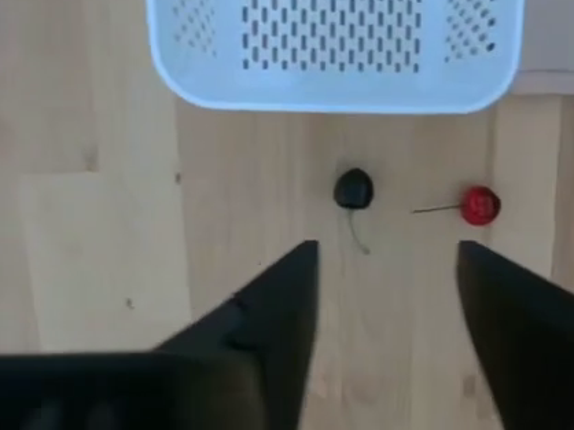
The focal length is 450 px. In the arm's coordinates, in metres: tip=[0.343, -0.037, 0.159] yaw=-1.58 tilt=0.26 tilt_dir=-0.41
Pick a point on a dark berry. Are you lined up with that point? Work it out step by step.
Dark berry: pixel (354, 188)
Spot straight below the gripper: (344, 193)
Offset right in the image ≈ 0.006 m
Offset up in the image ≈ 0.002 m
Image right, in the arm's axes = (cos(yaw), sin(yaw)) = (cos(-1.58), sin(-1.58)) = (-0.009, -1.000)
Image up, in the arm's axes = (-sin(yaw), cos(yaw)) = (1.000, -0.009)
Move = offset right × image right + offset up × image up = 0.006 × (-0.009, -1.000) + 0.002 × (1.000, -0.009) = (0.002, -0.006) m
Goal = tip + move = (0.343, -0.037) + (0.002, -0.006) = (0.345, -0.043) m
Length of the move = √(0.002² + (-0.006)²) = 0.006 m
Lined up (within 0.02 m)? 0.006 < 0.02, so yes
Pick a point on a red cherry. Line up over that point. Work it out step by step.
Red cherry: pixel (479, 205)
Spot straight below the gripper: (344, 193)
Offset right in the image ≈ 0.081 m
Offset up in the image ≈ -0.008 m
Image right, in the arm's axes = (cos(yaw), sin(yaw)) = (cos(-1.58), sin(-1.58)) = (-0.009, -1.000)
Image up, in the arm's axes = (-sin(yaw), cos(yaw)) = (1.000, -0.009)
Move = offset right × image right + offset up × image up = 0.081 × (-0.009, -1.000) + (-0.008) × (1.000, -0.009) = (-0.009, -0.081) m
Goal = tip + move = (0.343, -0.037) + (-0.009, -0.081) = (0.334, -0.118) m
Length of the move = √((-0.009)² + (-0.081)²) = 0.081 m
Already lined up (within 0.02 m)? 0.081 ≥ 0.02, so no
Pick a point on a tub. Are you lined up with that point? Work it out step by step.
Tub: pixel (337, 18)
Spot straight below the gripper: (344, 193)
Offset right in the image ≈ -0.003 m
Offset up in the image ≈ 0.097 m
Image right, in the arm's axes = (cos(yaw), sin(yaw)) = (cos(-1.58), sin(-1.58)) = (-0.009, -1.000)
Image up, in the arm's axes = (-sin(yaw), cos(yaw)) = (1.000, -0.009)
Move = offset right × image right + offset up × image up = -0.003 × (-0.009, -1.000) + 0.097 × (1.000, -0.009) = (0.097, 0.002) m
Goal = tip + move = (0.343, -0.037) + (0.097, 0.002) = (0.440, -0.035) m
Length of the move = √(0.097² + 0.002²) = 0.097 m
Lined up (within 0.02 m)? 0.097 ≥ 0.02, so no
